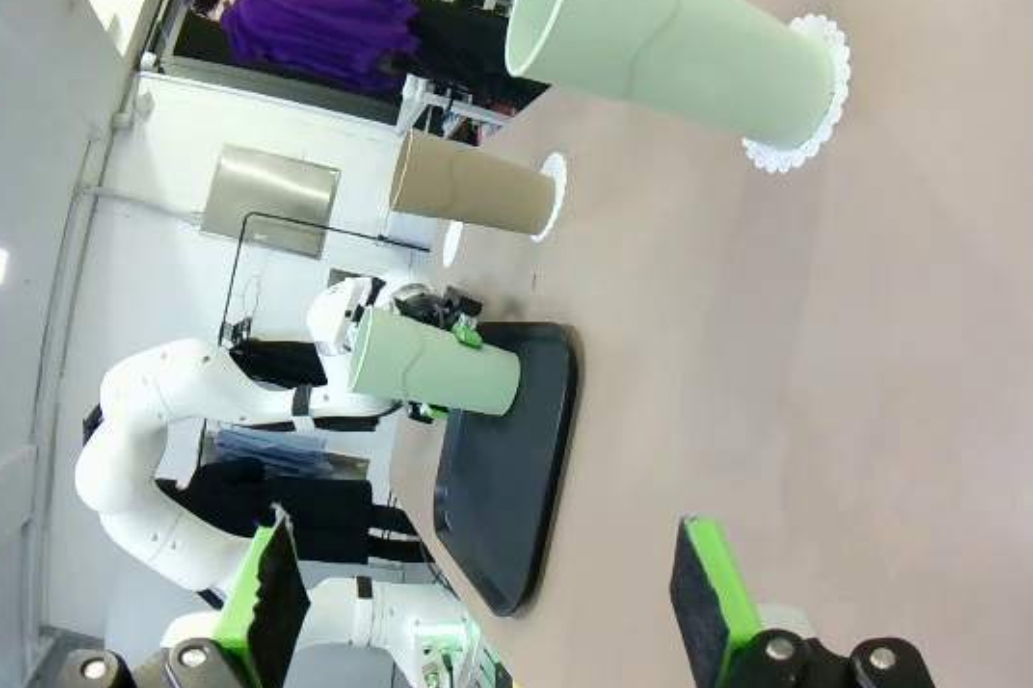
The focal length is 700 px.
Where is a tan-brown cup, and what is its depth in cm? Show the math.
Pixel: (469, 185)
Endpoints: (471, 224), (482, 151)
Size in the image = sqrt((482 - 471)**2 + (224 - 151)**2) = 74 px
Actual size ~ 7.3 cm
Distance from the camera = focal length * actual size / size in the image = 700 * 7.3 / 74 = 69.1 cm
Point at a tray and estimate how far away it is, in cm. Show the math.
Pixel: (517, 461)
Endpoints: (476, 589), (530, 323)
Size in the image = sqrt((530 - 476)**2 + (589 - 323)**2) = 271 px
Actual size ~ 26.7 cm
Distance from the camera = focal length * actual size / size in the image = 700 * 26.7 / 271 = 69.0 cm
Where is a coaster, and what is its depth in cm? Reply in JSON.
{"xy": [556, 166], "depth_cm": 70.3}
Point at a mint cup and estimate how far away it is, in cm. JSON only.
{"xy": [671, 37], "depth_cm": 28.5}
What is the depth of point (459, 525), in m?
0.774
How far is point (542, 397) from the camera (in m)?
0.614
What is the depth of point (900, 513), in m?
0.239
